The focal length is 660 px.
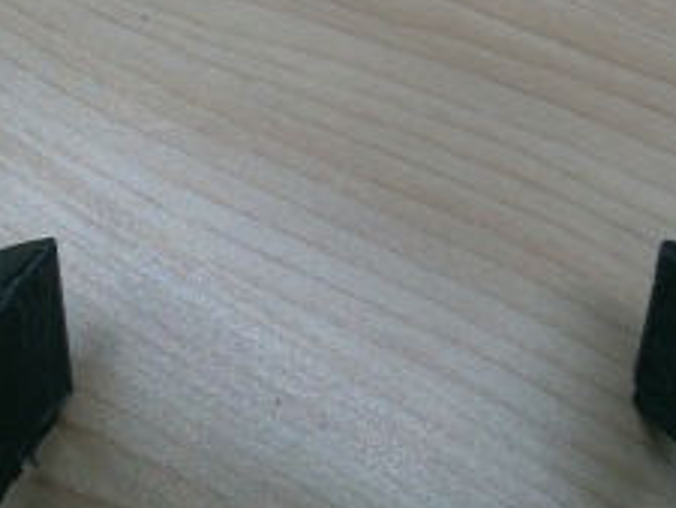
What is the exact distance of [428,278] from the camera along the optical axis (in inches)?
4.24

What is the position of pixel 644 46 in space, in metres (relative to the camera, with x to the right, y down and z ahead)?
(0.059, -0.041, 0.129)

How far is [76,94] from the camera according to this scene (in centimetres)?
11.9

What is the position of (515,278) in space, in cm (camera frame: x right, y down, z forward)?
(2.8, 0.4, 10.8)

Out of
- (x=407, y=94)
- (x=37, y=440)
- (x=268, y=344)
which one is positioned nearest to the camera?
(x=37, y=440)

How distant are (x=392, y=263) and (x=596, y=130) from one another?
0.153ft

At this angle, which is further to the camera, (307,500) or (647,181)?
(647,181)

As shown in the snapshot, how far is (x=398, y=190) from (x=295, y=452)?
0.047 metres

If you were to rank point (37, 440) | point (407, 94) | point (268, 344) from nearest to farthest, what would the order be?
1. point (37, 440)
2. point (268, 344)
3. point (407, 94)

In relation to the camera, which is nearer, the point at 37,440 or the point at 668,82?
the point at 37,440

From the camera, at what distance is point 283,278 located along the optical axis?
0.106 meters

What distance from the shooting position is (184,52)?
12.4cm

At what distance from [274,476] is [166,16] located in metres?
0.090

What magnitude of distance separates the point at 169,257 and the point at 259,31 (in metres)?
0.050

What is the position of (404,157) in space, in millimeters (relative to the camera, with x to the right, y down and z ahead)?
(11, -17, 116)

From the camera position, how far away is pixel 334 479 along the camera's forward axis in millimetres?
94

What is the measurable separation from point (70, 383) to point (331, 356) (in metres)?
0.040

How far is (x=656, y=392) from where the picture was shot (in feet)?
0.312

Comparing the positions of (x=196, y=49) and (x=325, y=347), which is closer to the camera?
(x=325, y=347)

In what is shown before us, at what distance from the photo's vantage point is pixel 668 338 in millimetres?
83

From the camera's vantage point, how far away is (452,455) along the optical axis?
97 millimetres

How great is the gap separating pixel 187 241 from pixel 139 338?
18 mm

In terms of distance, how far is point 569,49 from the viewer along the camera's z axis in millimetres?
128
